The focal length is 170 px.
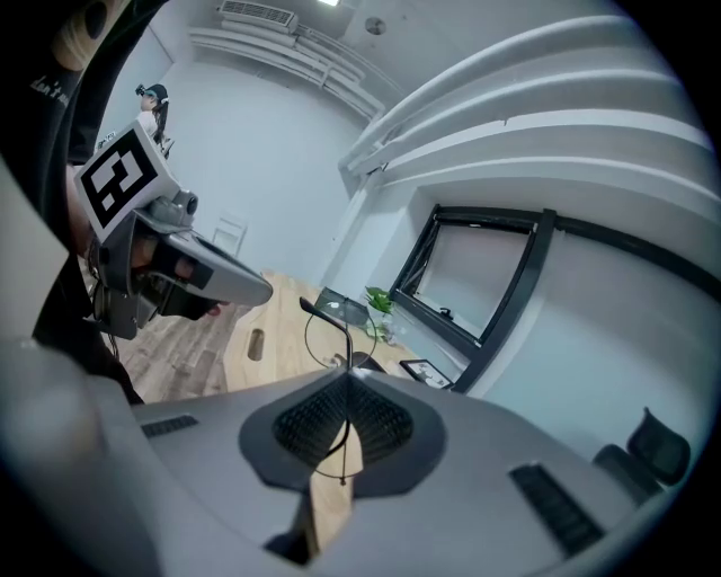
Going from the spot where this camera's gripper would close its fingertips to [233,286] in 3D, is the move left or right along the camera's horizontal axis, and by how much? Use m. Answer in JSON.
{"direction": "left", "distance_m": 0.091}

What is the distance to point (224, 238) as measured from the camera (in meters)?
1.724

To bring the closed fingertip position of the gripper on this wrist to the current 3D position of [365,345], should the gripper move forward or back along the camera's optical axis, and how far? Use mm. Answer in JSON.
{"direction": "forward", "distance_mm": 539}

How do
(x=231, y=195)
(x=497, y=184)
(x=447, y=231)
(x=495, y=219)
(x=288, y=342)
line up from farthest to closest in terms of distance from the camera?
(x=231, y=195) > (x=447, y=231) > (x=495, y=219) > (x=497, y=184) > (x=288, y=342)

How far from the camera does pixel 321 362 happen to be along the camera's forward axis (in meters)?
0.428

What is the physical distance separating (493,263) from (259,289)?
1.323m

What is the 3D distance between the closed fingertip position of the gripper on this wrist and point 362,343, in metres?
0.574

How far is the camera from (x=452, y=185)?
1.007m

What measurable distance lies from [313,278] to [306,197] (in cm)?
100.5

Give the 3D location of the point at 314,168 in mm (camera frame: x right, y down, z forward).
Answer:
(-483, -1444, 1809)

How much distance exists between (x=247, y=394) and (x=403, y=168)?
6.245ft

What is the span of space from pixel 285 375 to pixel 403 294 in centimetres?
124.5

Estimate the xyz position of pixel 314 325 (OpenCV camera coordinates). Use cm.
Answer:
(-14.5, 14.2, 60.6)

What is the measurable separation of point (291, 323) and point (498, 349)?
3.251 feet

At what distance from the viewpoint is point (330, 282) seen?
205.3cm

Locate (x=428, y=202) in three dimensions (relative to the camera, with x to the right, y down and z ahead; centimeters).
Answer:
(65.9, -74.8, 135.0)

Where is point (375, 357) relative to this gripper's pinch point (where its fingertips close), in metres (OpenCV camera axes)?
(0.084, 0.207, 0.484)

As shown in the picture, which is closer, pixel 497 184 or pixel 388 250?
pixel 497 184

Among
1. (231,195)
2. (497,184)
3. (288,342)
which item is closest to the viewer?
(288,342)

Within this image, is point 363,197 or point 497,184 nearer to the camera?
point 497,184

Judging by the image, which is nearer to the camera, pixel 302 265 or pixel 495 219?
pixel 495 219

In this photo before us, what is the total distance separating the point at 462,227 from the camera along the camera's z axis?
1230 millimetres

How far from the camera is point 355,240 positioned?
6.381ft

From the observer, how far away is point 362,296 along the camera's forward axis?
145.3 centimetres

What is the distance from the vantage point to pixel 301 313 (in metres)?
0.631

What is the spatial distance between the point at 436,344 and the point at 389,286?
654 mm

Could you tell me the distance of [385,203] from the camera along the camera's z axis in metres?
1.650
